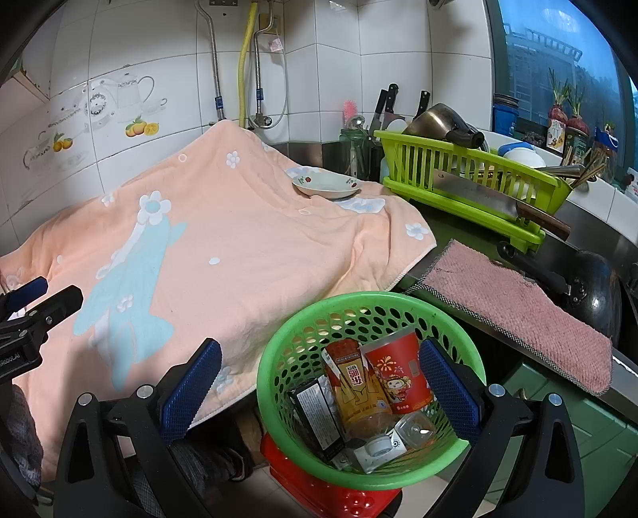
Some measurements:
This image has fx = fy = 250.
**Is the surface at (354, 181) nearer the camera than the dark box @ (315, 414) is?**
no

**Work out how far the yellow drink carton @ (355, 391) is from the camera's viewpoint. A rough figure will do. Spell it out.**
twenty-eight centimetres

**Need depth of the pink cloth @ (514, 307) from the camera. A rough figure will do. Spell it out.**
twenty-six centimetres

